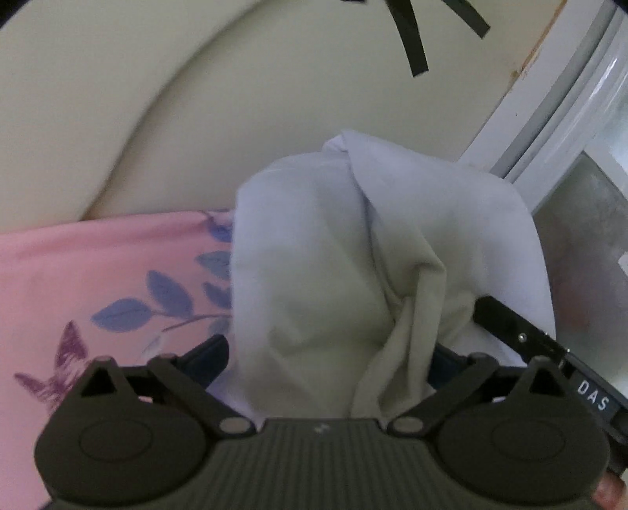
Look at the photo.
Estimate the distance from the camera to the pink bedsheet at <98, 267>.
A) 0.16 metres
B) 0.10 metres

A

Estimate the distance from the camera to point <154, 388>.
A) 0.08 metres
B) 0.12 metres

A

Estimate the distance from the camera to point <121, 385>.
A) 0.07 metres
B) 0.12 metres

A

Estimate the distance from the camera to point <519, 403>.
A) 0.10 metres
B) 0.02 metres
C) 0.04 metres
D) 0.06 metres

D

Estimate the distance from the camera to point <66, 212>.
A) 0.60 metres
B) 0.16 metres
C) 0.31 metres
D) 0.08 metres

B

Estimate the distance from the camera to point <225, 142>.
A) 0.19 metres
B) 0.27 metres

A

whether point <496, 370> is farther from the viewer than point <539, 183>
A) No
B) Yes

A

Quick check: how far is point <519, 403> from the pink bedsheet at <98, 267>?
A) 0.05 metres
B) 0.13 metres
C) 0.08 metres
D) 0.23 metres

D

